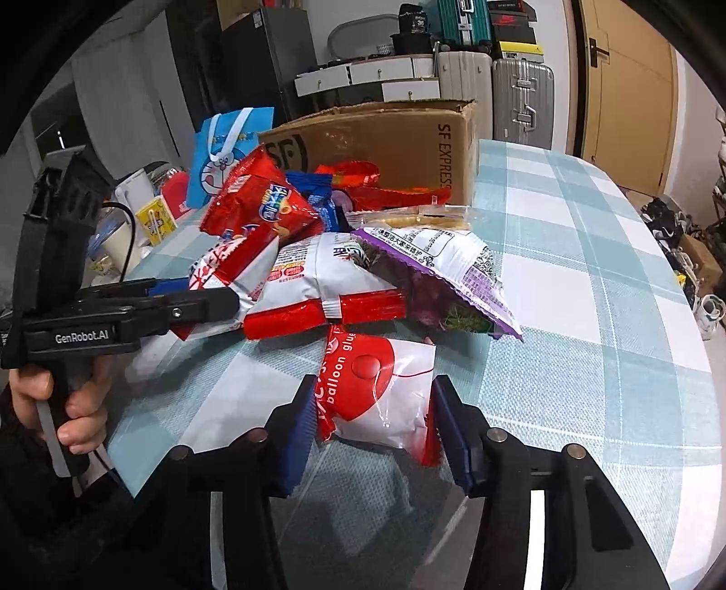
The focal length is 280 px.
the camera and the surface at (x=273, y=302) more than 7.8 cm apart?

Yes.

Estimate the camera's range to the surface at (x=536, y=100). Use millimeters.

1058 mm.

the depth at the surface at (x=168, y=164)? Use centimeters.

136.6 cm.

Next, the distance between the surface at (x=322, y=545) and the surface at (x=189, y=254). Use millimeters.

383 mm.

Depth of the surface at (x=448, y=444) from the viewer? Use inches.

3.4 in.

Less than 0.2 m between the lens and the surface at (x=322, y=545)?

Yes.

